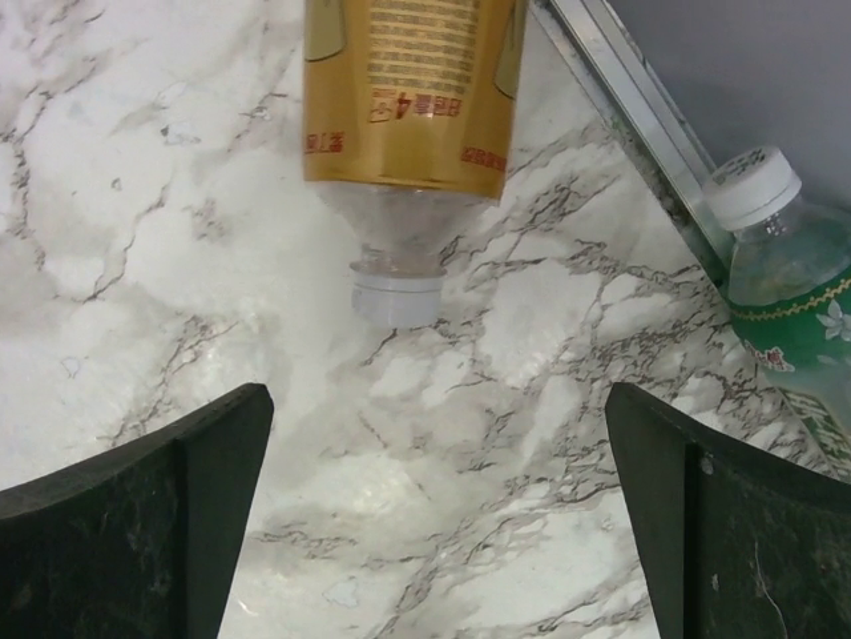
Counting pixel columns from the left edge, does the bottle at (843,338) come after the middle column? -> Yes.
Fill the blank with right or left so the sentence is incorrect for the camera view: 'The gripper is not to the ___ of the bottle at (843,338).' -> Left.
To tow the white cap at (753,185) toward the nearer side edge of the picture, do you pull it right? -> Yes.
